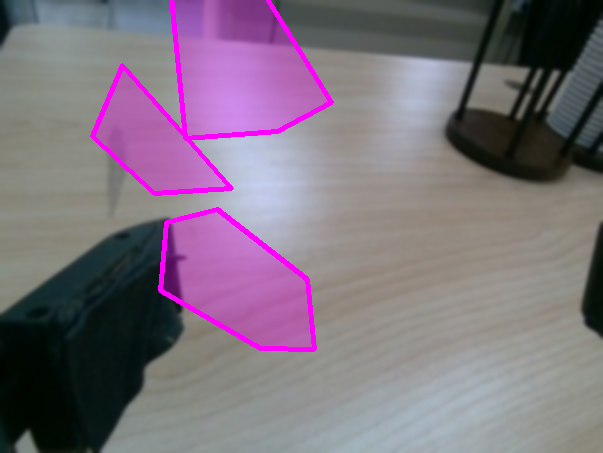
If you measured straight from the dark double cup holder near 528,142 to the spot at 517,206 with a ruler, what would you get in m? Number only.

0.094

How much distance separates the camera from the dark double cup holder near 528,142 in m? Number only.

0.330

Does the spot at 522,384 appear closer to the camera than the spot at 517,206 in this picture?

Yes.

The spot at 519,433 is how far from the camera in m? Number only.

0.142

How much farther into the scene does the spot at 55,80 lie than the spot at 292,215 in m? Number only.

0.083

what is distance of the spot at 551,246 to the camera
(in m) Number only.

0.238

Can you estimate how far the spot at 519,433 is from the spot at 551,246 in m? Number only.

0.137

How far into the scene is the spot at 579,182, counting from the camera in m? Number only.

0.316

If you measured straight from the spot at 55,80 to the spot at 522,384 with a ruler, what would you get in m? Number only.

0.347

